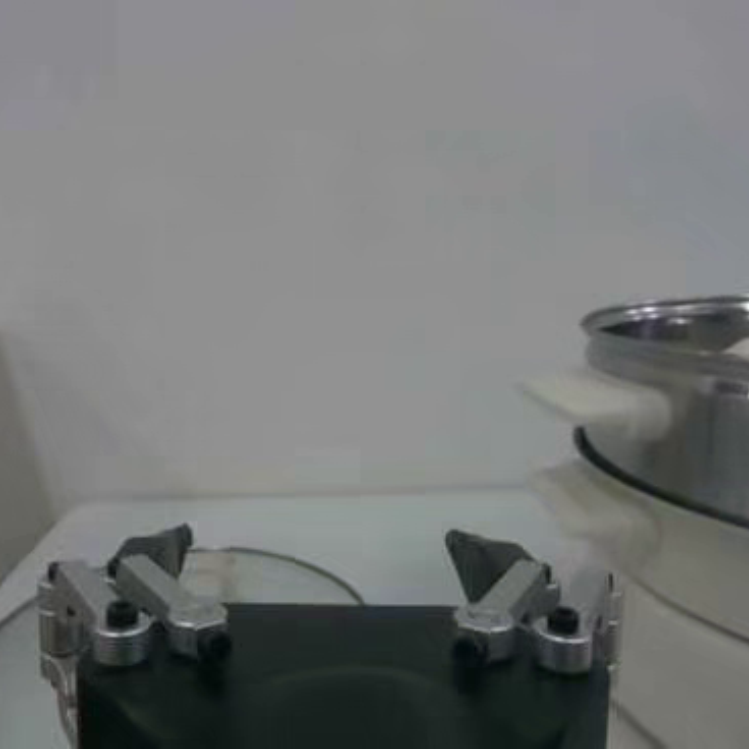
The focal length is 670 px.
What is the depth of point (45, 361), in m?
0.72
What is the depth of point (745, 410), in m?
0.28
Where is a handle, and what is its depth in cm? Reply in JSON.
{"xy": [591, 399], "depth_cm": 32.5}
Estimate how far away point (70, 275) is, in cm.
69.7
